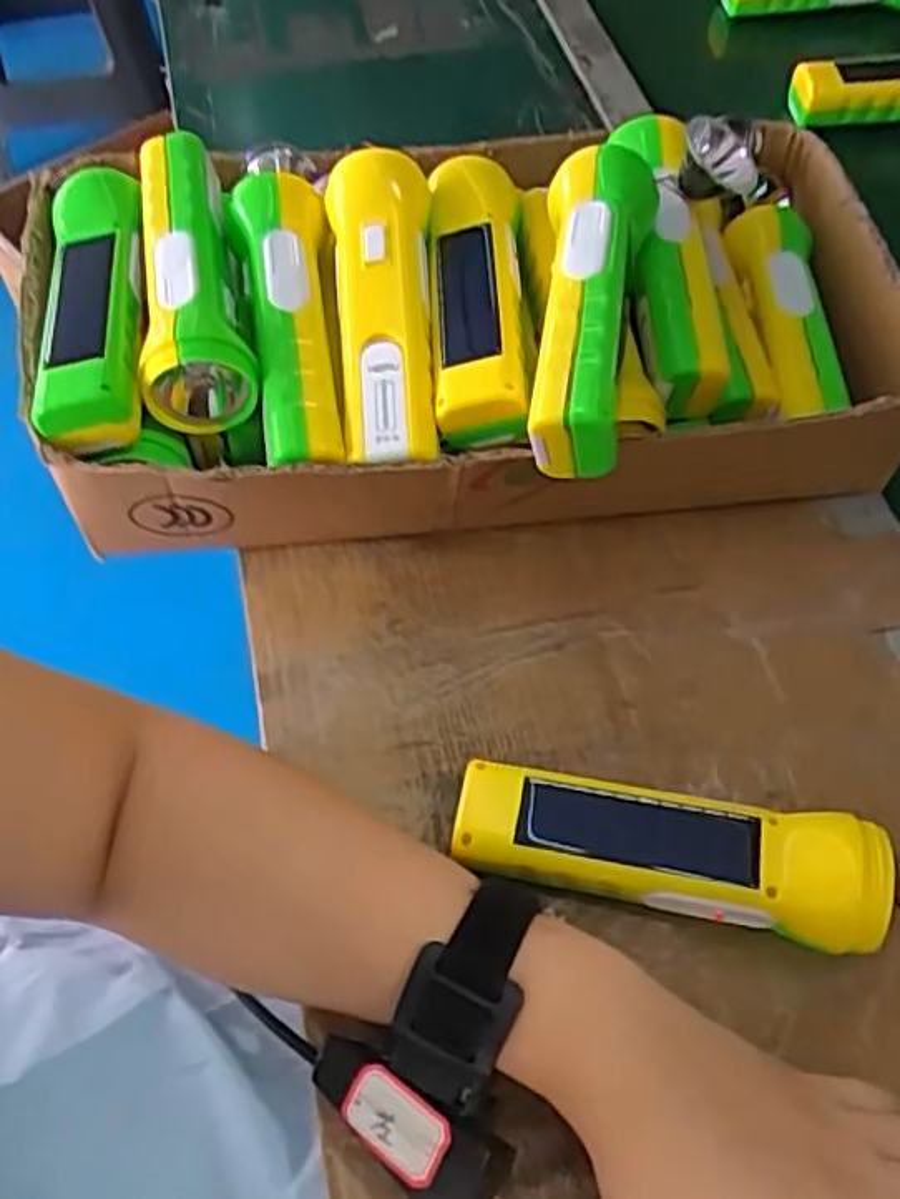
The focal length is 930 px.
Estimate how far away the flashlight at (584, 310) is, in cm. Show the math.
Endpoints: (607, 142), (578, 479)
Physical size ≈ 15.2 cm
Size in the image = √((607 − 578)² + (479 − 142)²) = 338 px
Depth = focal length × physical size ÷ size in the image = 930 × 15.2 ÷ 338 = 41.8 cm
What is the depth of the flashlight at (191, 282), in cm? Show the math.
Endpoints: (195, 134), (195, 435)
Physical size ≈ 14.8 cm
Size in the image = 435 − 134 = 301 px
Depth = focal length × physical size ÷ size in the image = 930 × 14.8 ÷ 301 = 45.7 cm
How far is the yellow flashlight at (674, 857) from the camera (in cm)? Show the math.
Endpoints: (456, 805), (895, 895)
Physical size ≈ 17.9 cm
Size in the image = √((895 − 456)² + (895 − 805)²) = 448 px
Depth = focal length × physical size ÷ size in the image = 930 × 17.9 ÷ 448 = 37.2 cm
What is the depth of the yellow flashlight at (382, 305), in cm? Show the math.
Endpoints: (374, 147), (388, 462)
Physical size ≈ 15.2 cm
Size in the image = √((388 − 374)² + (462 − 147)²) = 315 px
Depth = focal length × physical size ÷ size in the image = 930 × 15.2 ÷ 315 = 44.9 cm
